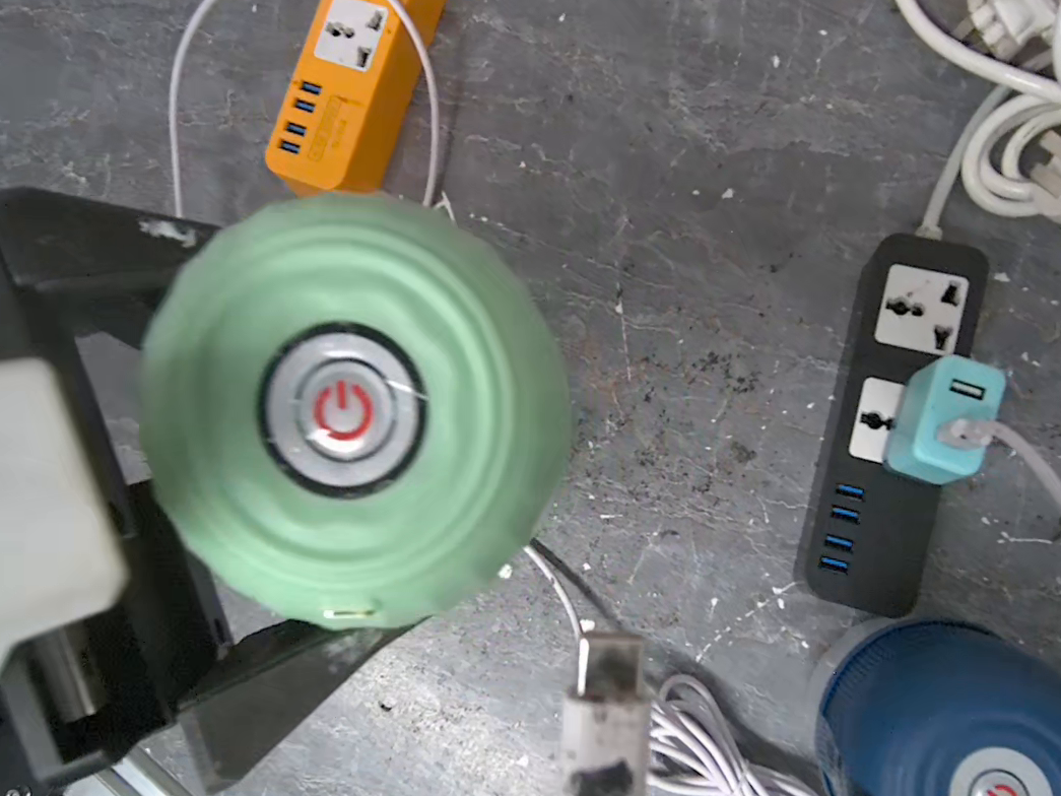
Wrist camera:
Input: In a pixel editor, which arrow, right or left, would you hold to drag a marker placed on the black power strip over to the mint green grinder?
Output: Left
Input: Which direction should the mint green grinder be pushed, away from the camera or toward the camera, so it ends up the same distance from the lens as the teal adapter?
Output: Away from the camera
Input: In a nearest-first ordering of the teal adapter and the mint green grinder by distance from the camera, would placing the mint green grinder second be wrong or correct?
Output: Wrong
Input: The arm must reach the black power strip, starting from the mint green grinder; which direction across the image is that, right or left?
Output: Right
Input: If the robot shifts sideways to the camera's right, does it go toward or away from the teal adapter?
Output: Toward
